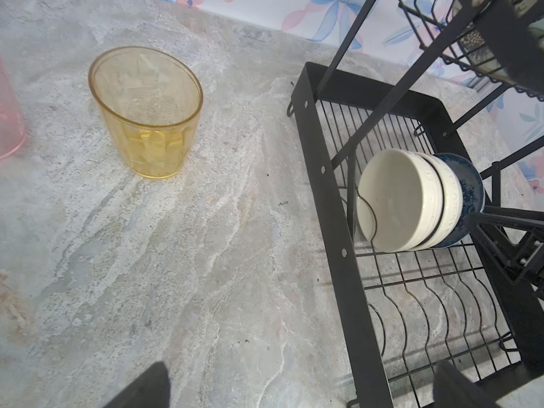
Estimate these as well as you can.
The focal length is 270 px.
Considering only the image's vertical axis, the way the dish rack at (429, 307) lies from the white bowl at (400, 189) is down.
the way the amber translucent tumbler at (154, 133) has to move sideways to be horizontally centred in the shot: right.
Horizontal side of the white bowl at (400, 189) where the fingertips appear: left
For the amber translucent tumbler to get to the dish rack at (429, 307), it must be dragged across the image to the right.
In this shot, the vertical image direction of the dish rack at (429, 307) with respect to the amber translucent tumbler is down.
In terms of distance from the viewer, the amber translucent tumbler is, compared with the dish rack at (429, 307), closer.
